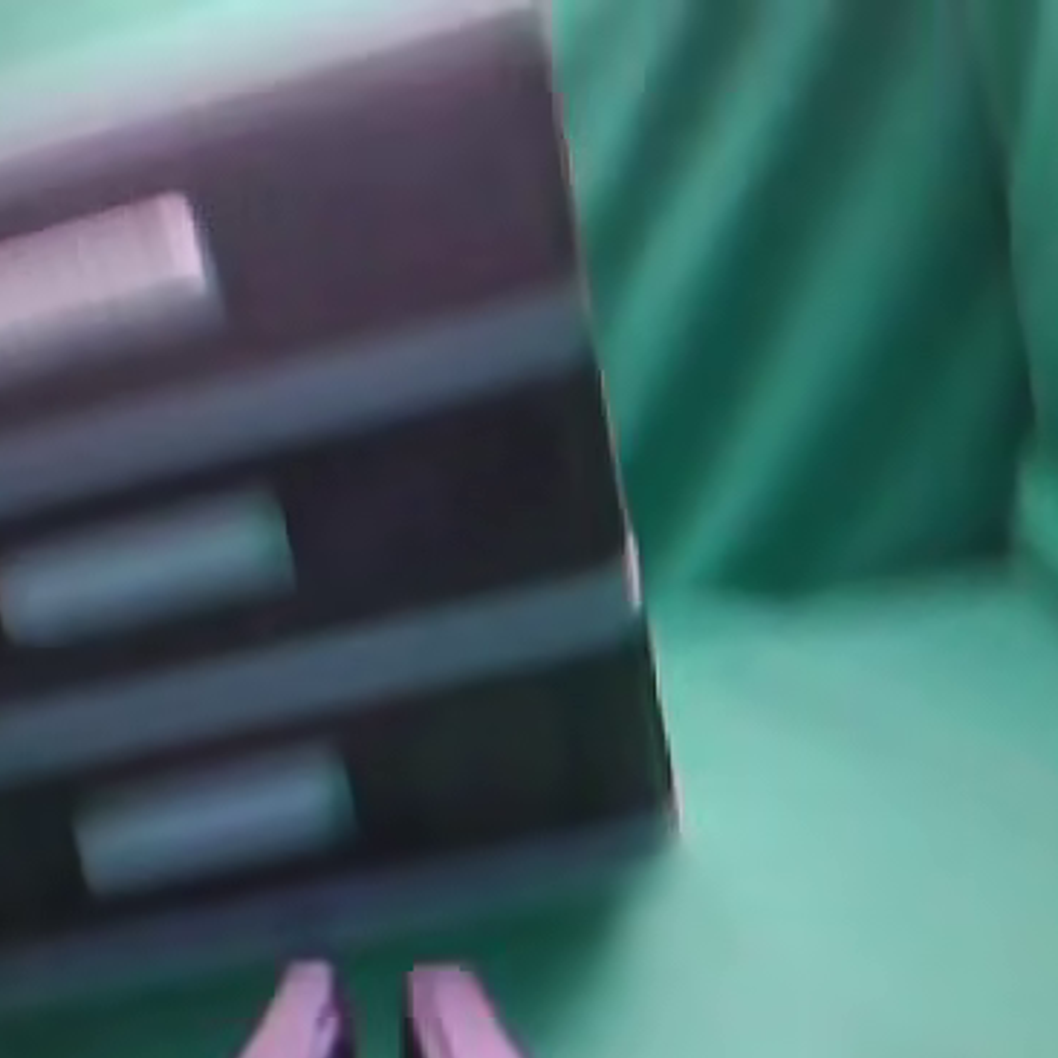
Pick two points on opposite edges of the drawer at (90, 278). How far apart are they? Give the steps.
Actual span ≈ 9.1 cm
Edge pixels: (59, 115), (115, 402)
Span in the image = sqrt((115 - 59)^2 + (402 - 115)^2) = 292 px
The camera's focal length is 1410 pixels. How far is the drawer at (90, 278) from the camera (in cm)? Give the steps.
Depth = focal length * actual span / span in the image = 1410 * 9.1 / 292 = 43.9 cm
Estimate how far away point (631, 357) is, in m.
0.677
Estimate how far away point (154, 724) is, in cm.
52.8
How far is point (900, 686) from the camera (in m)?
0.591
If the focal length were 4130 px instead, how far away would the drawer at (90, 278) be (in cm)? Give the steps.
Depth = focal length * actual span / span in the image = 4130 * 9.1 / 292 = 128.7 cm
